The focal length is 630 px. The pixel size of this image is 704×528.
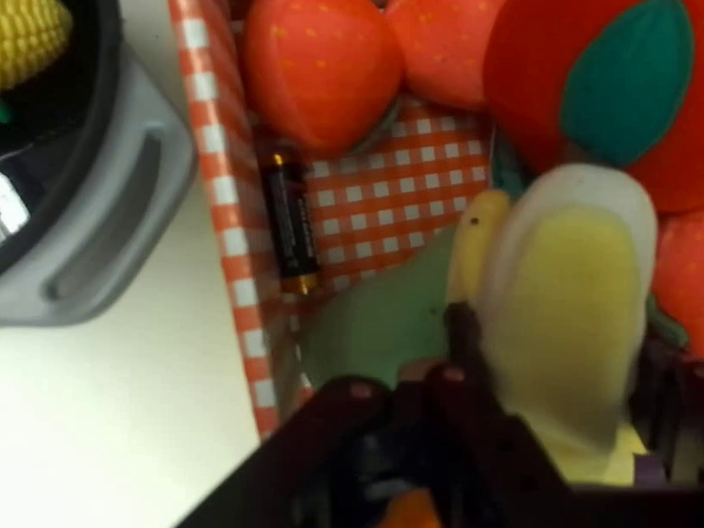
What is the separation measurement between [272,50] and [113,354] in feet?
0.372

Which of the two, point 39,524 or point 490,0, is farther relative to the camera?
point 39,524

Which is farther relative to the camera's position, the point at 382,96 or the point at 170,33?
the point at 170,33

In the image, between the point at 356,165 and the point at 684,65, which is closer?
the point at 684,65

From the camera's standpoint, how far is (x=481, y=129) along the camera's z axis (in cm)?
23.6

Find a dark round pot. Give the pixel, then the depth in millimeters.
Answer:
(97, 132), 146 millimeters

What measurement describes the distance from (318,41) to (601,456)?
5.07 inches

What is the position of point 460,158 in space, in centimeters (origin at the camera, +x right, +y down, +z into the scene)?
(4.1, -4.0, 23.5)

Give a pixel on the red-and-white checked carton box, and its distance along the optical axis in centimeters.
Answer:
(221, 148), 13.9 centimeters

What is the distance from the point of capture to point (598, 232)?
5.20 inches

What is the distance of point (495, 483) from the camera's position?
0.282 feet

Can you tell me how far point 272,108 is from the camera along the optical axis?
17.9 cm

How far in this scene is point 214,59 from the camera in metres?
0.140

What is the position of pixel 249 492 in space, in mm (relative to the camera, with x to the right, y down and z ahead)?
(-15, 33, 95)

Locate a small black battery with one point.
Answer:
(291,226)

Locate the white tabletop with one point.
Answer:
(77, 450)

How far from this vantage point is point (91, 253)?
15.9 centimetres

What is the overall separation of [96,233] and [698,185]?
14.9cm

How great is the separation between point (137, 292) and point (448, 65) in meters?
0.126

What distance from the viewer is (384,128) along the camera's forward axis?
207mm

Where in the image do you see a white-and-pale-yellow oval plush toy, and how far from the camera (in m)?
[571,303], 0.135 m

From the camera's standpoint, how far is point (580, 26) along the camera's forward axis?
0.481ft
